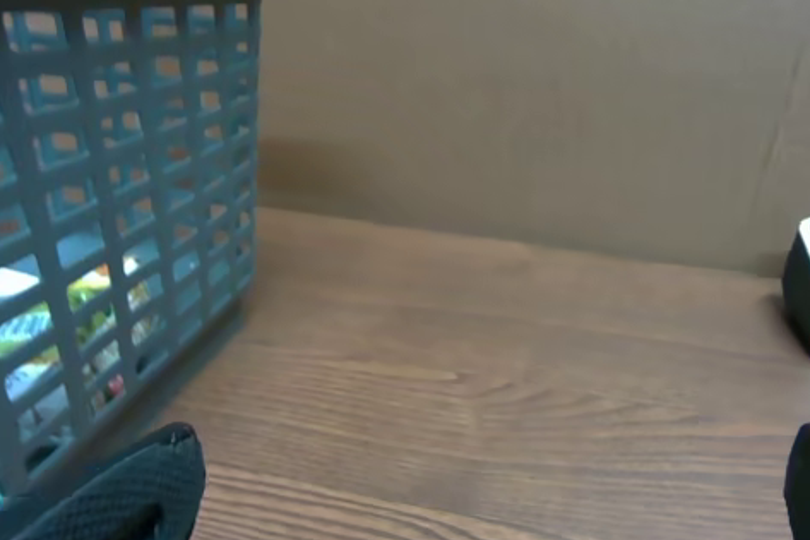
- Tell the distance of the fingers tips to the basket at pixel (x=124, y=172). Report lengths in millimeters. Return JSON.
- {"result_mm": 262}
